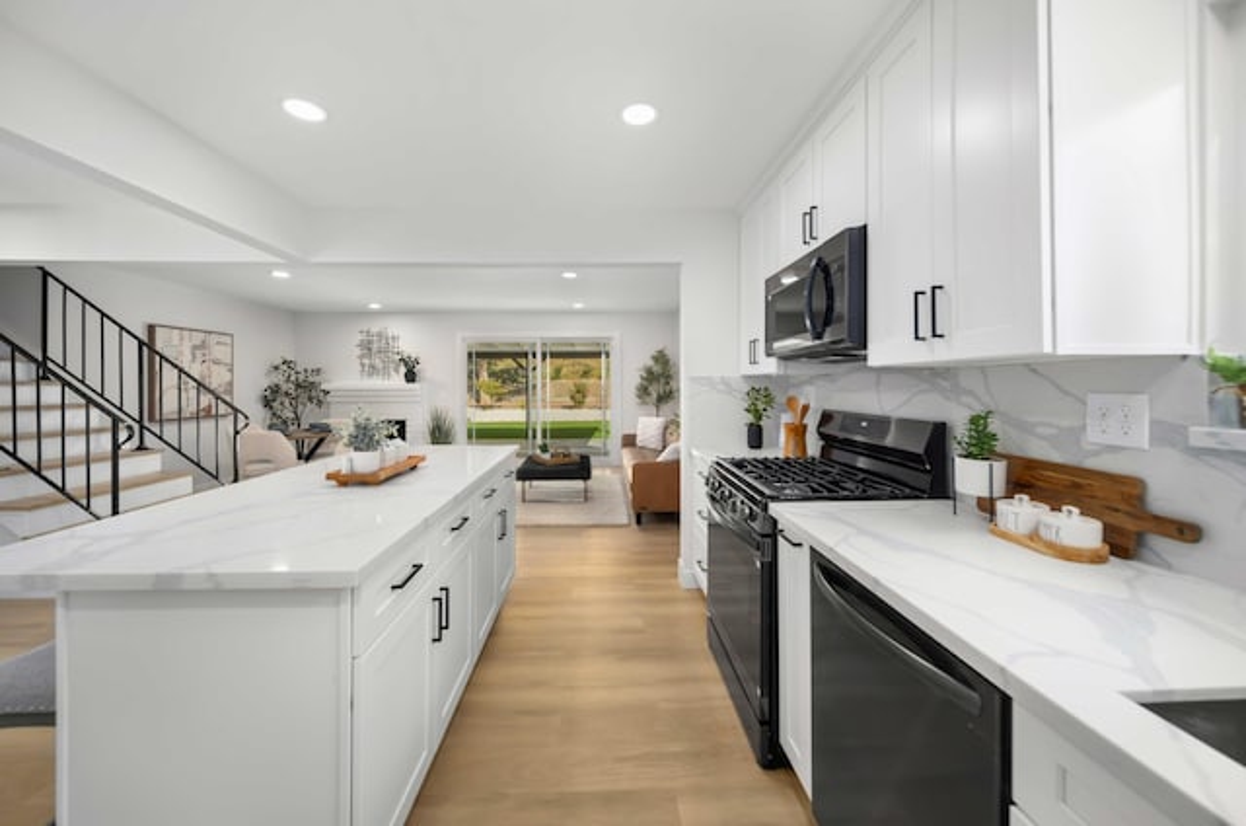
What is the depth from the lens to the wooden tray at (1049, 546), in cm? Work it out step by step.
Edge pixels: (990, 533), (1109, 553)
Physical size parallel to the image plane ≈ 27.1 cm
Size in pixels = √((1109 − 990)² + (553 − 533)²) = 121 px
Focal length ≈ 530 px
Depth = focal length × physical size / size in pixels = 530 × 27.1 / 121 = 118.7 cm
